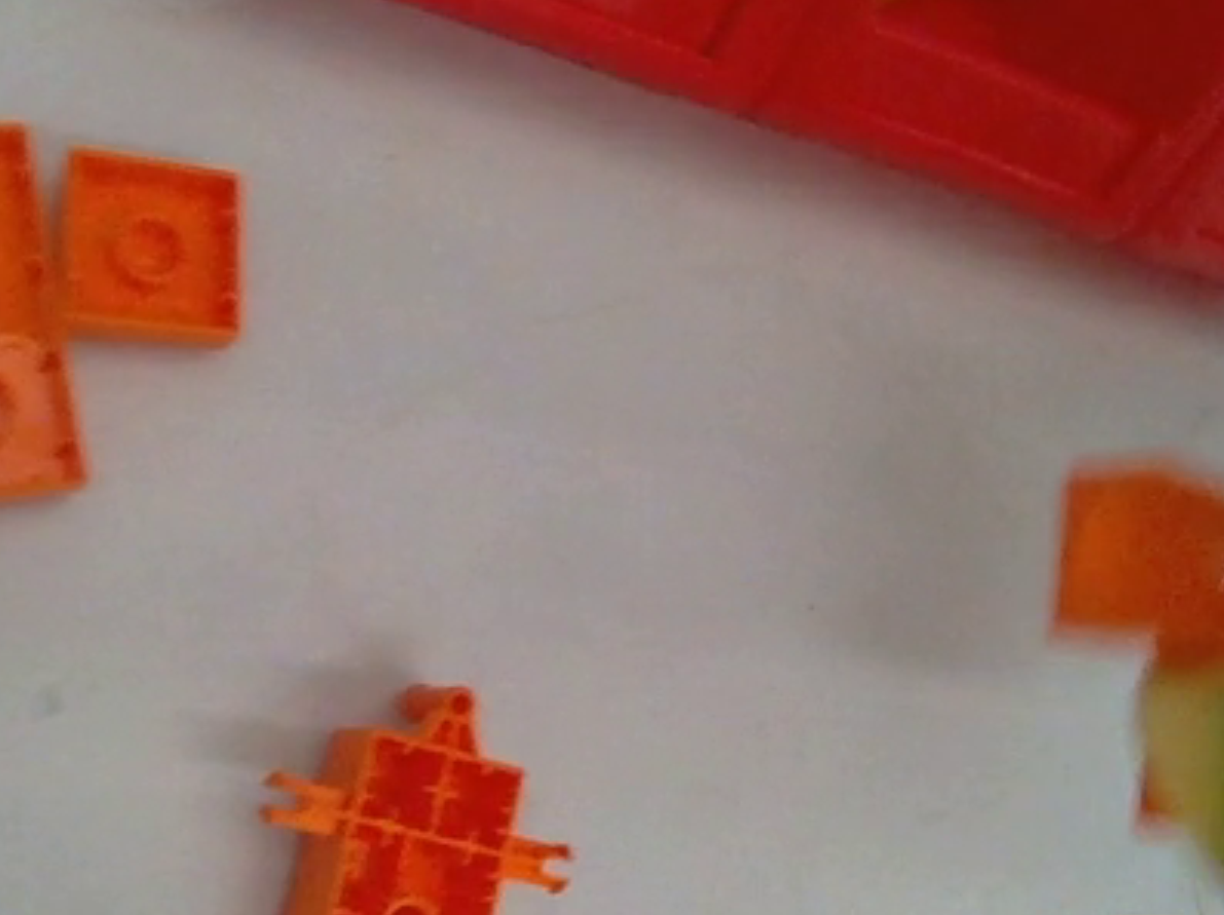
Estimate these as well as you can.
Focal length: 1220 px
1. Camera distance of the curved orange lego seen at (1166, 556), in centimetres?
approx. 21 cm
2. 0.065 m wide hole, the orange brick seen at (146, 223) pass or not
yes
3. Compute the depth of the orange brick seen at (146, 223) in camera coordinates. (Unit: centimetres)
approx. 22 cm
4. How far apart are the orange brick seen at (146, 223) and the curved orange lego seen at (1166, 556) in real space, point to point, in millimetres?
approx. 192 mm
